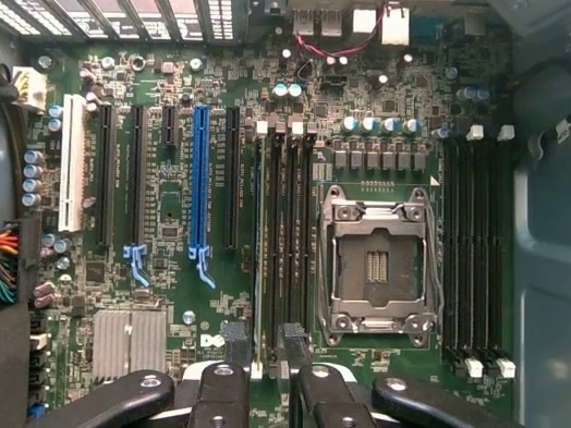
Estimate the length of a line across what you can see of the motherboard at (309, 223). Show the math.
Physical size: about 30.9 cm
Edge pixels: (44, 234), (510, 215)
Apparent size = sqrt((510 - 44)^2 + (234 - 215)^2) = 466 px
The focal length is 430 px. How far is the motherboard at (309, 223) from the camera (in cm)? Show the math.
Depth = focal length * physical size / apparent size = 430 * 30.9 / 466 = 28.5 cm
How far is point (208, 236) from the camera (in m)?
0.28
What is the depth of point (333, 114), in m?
0.29
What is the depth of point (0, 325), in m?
0.22
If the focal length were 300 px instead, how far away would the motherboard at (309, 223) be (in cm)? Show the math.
Depth = focal length * physical size / apparent size = 300 * 30.9 / 466 = 19.9 cm
